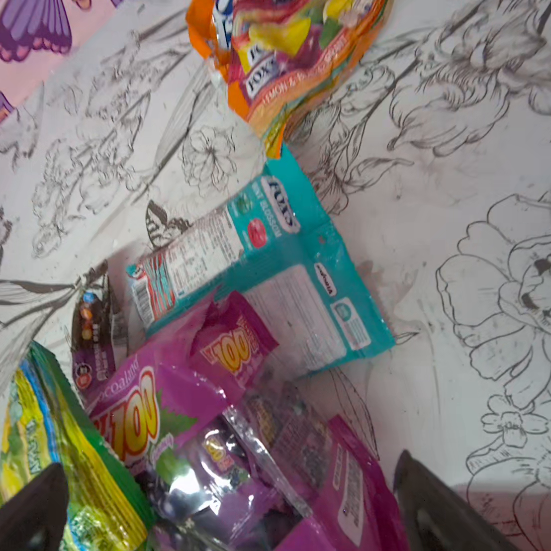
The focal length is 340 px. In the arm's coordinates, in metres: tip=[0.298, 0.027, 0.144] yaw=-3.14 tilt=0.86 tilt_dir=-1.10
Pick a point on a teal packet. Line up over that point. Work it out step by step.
Teal packet: at (278, 268)
Where the gripper would land: (295, 455)
Gap right in the image ≈ -0.017 m
Gap up in the image ≈ 0.093 m
Image right, in the arm's axes = (cos(yaw), sin(yaw)) = (cos(-3.14), sin(-3.14)) = (-1.000, -0.002)
Image up, in the arm's axes = (-sin(yaw), cos(yaw)) = (0.002, -1.000)
Move = gap right × image right + gap up × image up = -0.017 × (-1.000, -0.002) + 0.093 × (0.002, -1.000) = (0.017, -0.093) m
Goal = tip + move = (0.298, 0.027) + (0.017, -0.093) = (0.315, -0.066) m
Length of the move = √(0.017² + (-0.093)²) = 0.095 m
Lined up before moving (within 0.02 m)? 0.095 ≥ 0.02, so no
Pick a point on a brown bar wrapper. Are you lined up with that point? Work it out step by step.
Brown bar wrapper: at (91, 331)
Where the gripper would land: (295, 455)
Gap right in the image ≈ -0.182 m
Gap up in the image ≈ 0.069 m
Image right, in the arm's axes = (cos(yaw), sin(yaw)) = (cos(-3.14), sin(-3.14)) = (-1.000, -0.002)
Image up, in the arm's axes = (-sin(yaw), cos(yaw)) = (0.002, -1.000)
Move = gap right × image right + gap up × image up = -0.182 × (-1.000, -0.002) + 0.069 × (0.002, -1.000) = (0.182, -0.069) m
Goal = tip + move = (0.298, 0.027) + (0.182, -0.069) = (0.480, -0.042) m
Length of the move = √(0.182² + (-0.069)²) = 0.195 m
Lined up (within 0.02 m)? 0.195 ≥ 0.02, so no
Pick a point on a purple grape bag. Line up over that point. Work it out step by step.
Purple grape bag: at (253, 464)
Where the gripper would land: (295, 455)
Gap right in the image ≈ -0.014 m
Gap up in the image ≈ -0.003 m
Image right, in the arm's axes = (cos(yaw), sin(yaw)) = (cos(-3.14), sin(-3.14)) = (-1.000, -0.002)
Image up, in the arm's axes = (-sin(yaw), cos(yaw)) = (0.002, -1.000)
Move = gap right × image right + gap up × image up = -0.014 × (-1.000, -0.002) + (-0.003) × (0.002, -1.000) = (0.014, 0.003) m
Goal = tip + move = (0.298, 0.027) + (0.014, 0.003) = (0.312, 0.030) m
Length of the move = √(0.014² + 0.003²) = 0.014 m
Lined up before moving (within 0.02 m)? 0.014 < 0.02, so yes
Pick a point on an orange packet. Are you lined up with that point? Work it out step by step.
Orange packet: at (283, 62)
Where the gripper would land: (295, 455)
Gap right in the image ≈ -0.002 m
Gap up in the image ≈ 0.211 m
Image right, in the arm's axes = (cos(yaw), sin(yaw)) = (cos(-3.14), sin(-3.14)) = (-1.000, -0.002)
Image up, in the arm's axes = (-sin(yaw), cos(yaw)) = (0.002, -1.000)
Move = gap right × image right + gap up × image up = -0.002 × (-1.000, -0.002) + 0.211 × (0.002, -1.000) = (0.002, -0.211) m
Goal = tip + move = (0.298, 0.027) + (0.002, -0.211) = (0.300, -0.184) m
Length of the move = √(0.002² + (-0.211)²) = 0.211 m
Lined up (within 0.02 m)? 0.211 ≥ 0.02, so no
